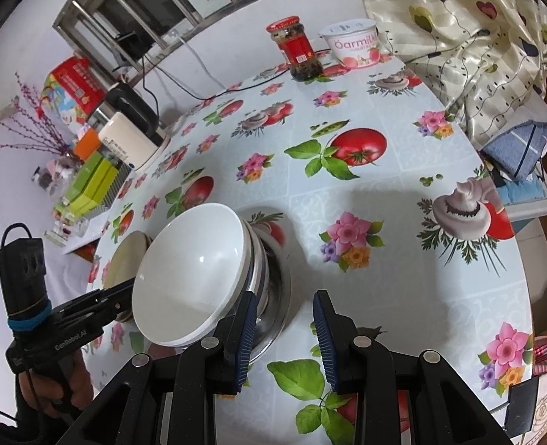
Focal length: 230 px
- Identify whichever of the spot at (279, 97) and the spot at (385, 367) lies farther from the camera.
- the spot at (279, 97)
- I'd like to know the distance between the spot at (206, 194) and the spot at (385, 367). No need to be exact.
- 325 mm
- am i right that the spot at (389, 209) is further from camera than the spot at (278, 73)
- nope
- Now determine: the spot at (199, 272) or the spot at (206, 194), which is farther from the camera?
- the spot at (206, 194)
